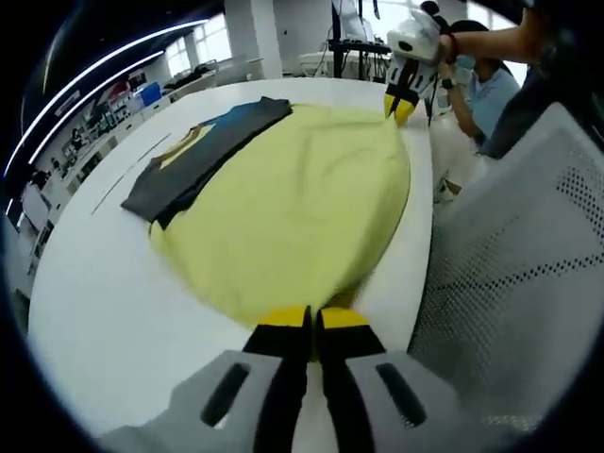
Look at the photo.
Input: Find the distance between the yellow garment seen at x=302, y=198 and the camera.
Options: 29.5 centimetres | 18.3 centimetres
Output: 18.3 centimetres
Input: I need to know which of point x=385, y=306 and point x=176, y=264 is farther from the camera.
Options: point x=176, y=264 | point x=385, y=306
Output: point x=176, y=264
Input: Is the separation between point x=361, y=291 and the camera under 24 centimetres?
Options: No | Yes
Output: Yes
Input: How far does point x=288, y=104 lie from the point of view of this shot?
Options: 70.4 centimetres | 33.9 centimetres
Output: 33.9 centimetres
Input: How far away does point x=314, y=284 sit from the point where this was shot?
Options: 13.0 centimetres | 25.6 centimetres | 6.6 centimetres | 3.3 centimetres
Output: 13.0 centimetres
Input: Identify whichever of point x=337, y=328 and point x=252, y=198 lies farther from the camera.
Options: point x=337, y=328 | point x=252, y=198
Output: point x=252, y=198
Input: Point x=176, y=264 is how far from the yellow garment seen at x=302, y=198?
Options: 30.2 centimetres | 13.2 centimetres | 20.0 centimetres | 8.8 centimetres
Output: 13.2 centimetres
